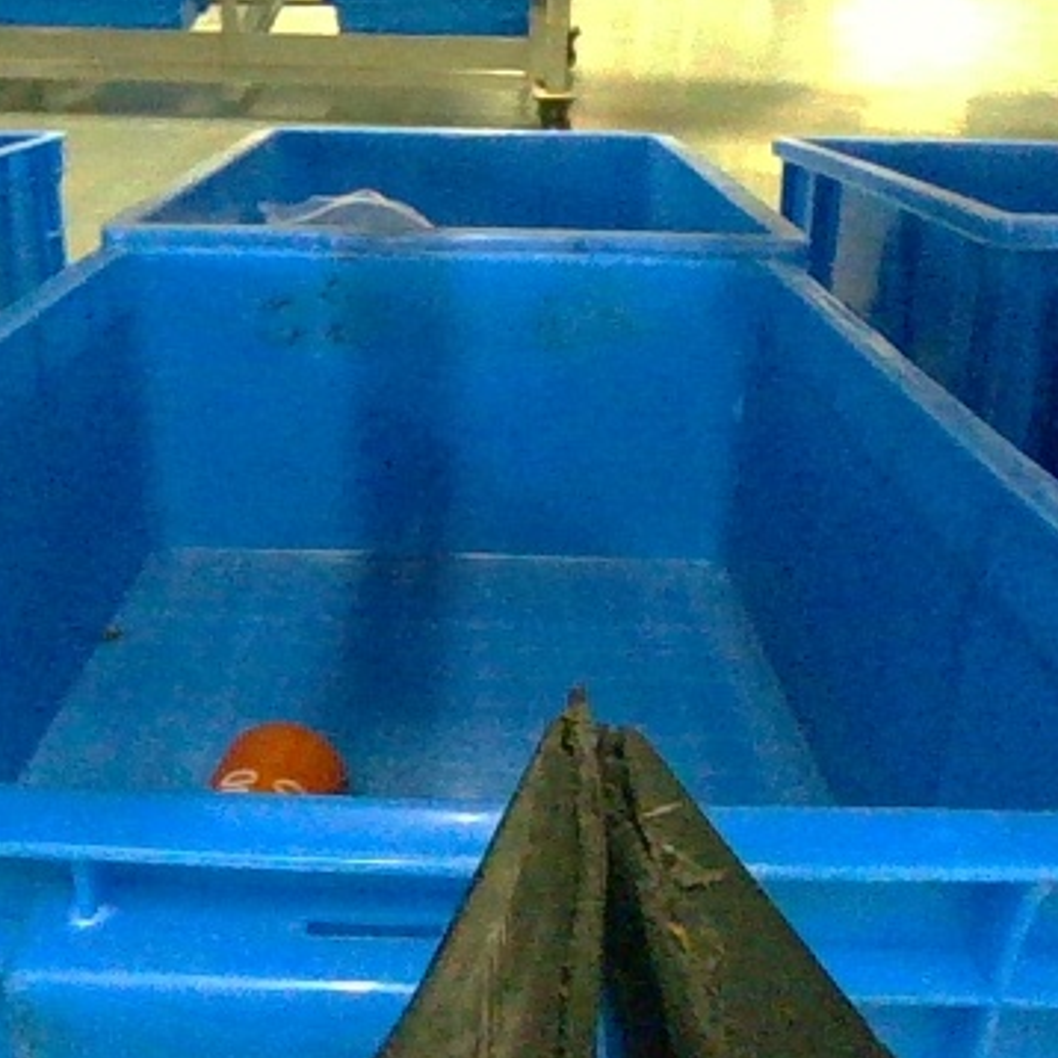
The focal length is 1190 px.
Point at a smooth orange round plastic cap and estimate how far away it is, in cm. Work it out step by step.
Pixel: (279, 758)
Edge pixels: (223, 758), (341, 758)
Size in pixels = 341 - 223 = 118 px
Actual size: about 3.9 cm
Distance from the camera = focal length * actual size / size in pixels = 1190 * 3.9 / 118 = 39.3 cm
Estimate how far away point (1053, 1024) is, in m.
0.184
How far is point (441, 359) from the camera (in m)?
0.572
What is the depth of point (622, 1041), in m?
0.080
